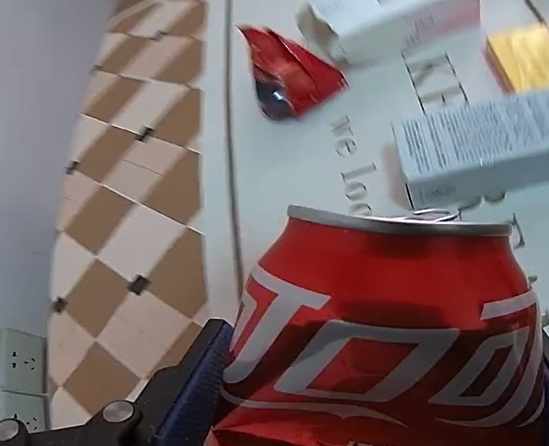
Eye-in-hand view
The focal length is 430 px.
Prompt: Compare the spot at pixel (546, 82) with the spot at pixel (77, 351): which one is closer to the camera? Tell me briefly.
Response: The spot at pixel (546, 82), it seems.

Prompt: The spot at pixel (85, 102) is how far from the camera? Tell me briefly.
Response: About 0.374 meters.

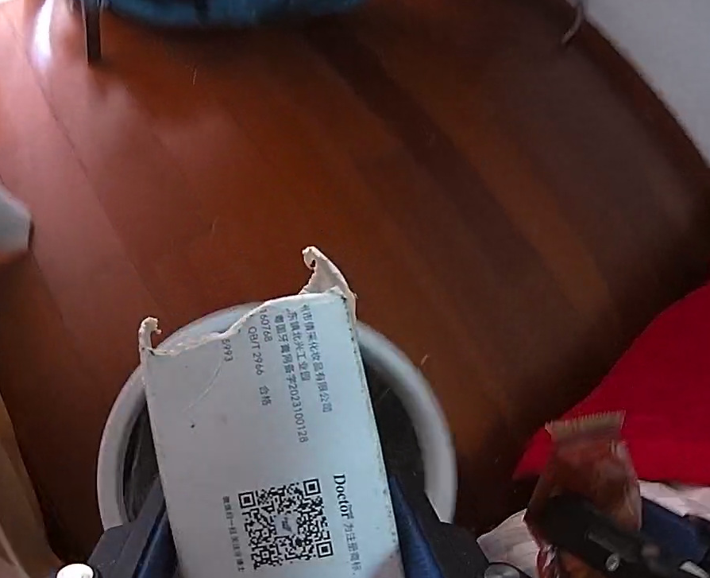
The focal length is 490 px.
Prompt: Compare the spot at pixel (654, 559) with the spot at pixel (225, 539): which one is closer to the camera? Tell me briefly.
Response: The spot at pixel (225, 539), it seems.

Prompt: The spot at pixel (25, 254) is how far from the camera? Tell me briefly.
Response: About 0.549 meters.

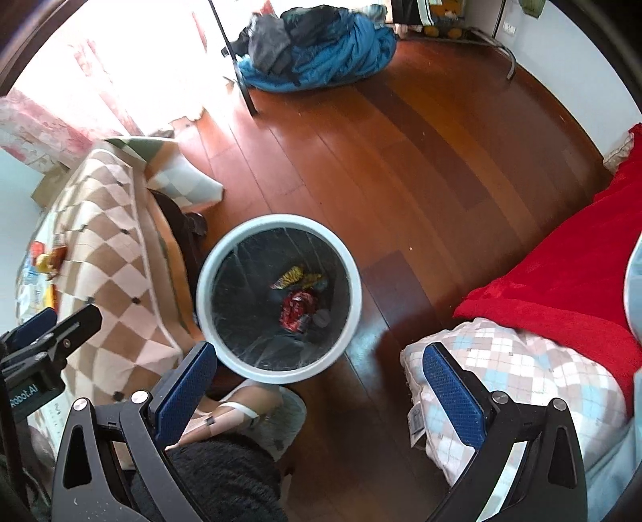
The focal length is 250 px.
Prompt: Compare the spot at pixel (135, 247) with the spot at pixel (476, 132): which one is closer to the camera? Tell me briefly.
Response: The spot at pixel (135, 247), it seems.

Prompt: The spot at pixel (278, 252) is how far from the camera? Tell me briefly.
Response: About 0.458 meters.

